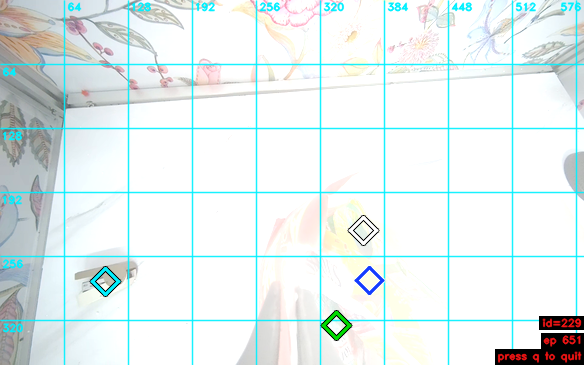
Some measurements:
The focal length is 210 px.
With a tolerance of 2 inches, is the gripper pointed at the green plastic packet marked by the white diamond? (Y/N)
N
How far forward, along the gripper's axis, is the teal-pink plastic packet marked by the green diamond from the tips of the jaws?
~2.2 inches
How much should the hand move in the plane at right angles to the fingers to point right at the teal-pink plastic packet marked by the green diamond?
1.8 inches to the right, then 4.9 inches down
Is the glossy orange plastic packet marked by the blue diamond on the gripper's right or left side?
right
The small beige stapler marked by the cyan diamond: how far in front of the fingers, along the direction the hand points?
~4.6 inches
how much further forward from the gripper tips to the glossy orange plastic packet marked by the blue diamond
~2.1 inches
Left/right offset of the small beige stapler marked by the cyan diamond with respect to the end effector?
9.3 inches to the left
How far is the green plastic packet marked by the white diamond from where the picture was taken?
~7.7 inches
